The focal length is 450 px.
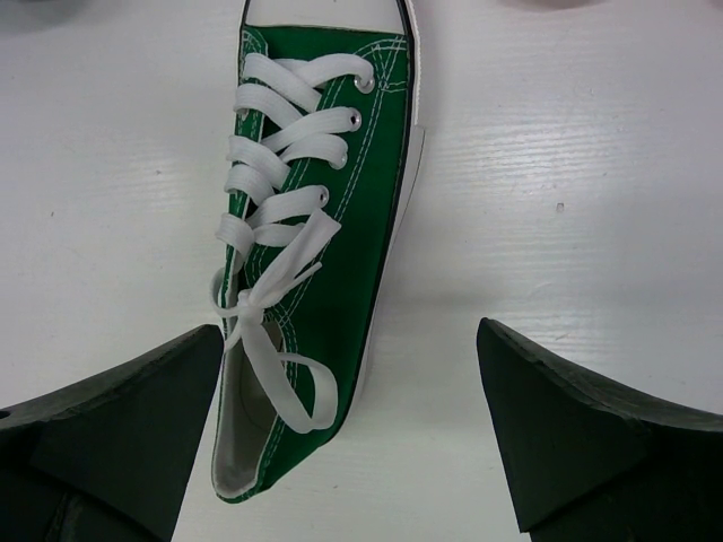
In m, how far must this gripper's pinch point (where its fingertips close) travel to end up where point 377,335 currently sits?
0.10

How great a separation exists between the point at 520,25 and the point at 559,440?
0.20 meters

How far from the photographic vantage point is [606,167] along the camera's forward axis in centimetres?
21.3

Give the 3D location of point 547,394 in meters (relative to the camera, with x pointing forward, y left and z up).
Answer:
(0.092, -0.038, -0.025)

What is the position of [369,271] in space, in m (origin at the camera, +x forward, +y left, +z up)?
(0.208, -0.003, 0.001)

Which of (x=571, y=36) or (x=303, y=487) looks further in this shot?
(x=303, y=487)

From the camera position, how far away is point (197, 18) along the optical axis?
232 mm

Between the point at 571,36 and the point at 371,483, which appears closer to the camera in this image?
the point at 571,36

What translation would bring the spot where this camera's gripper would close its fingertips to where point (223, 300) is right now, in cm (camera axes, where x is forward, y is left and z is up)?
(1.8, 4.7, 0.9)

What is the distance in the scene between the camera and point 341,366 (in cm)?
21.6

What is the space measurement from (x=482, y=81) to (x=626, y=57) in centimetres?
6.5

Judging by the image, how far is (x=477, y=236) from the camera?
229 millimetres

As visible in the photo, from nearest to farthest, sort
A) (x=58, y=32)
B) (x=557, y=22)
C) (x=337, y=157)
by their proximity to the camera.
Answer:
(x=337, y=157), (x=557, y=22), (x=58, y=32)

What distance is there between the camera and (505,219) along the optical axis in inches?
8.86

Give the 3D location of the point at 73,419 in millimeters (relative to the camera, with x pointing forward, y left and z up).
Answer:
(74, 49, -24)

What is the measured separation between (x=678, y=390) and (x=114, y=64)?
0.35 m

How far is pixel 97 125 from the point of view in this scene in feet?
0.82

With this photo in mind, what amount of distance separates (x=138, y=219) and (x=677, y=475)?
0.27m

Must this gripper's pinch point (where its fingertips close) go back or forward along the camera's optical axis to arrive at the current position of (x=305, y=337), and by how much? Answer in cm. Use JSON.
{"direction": "forward", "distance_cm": 5.2}

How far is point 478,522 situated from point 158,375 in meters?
0.22

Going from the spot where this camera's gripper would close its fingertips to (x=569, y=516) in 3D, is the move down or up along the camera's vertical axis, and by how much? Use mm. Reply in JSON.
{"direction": "down", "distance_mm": 27}

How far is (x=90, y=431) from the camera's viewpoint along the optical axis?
7.8 centimetres

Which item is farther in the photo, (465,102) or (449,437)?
(449,437)

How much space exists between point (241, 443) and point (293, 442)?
0.02 metres

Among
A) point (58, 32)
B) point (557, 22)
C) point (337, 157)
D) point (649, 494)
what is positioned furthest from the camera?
point (58, 32)

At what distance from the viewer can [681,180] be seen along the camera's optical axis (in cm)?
20.9

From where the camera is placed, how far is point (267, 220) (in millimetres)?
172
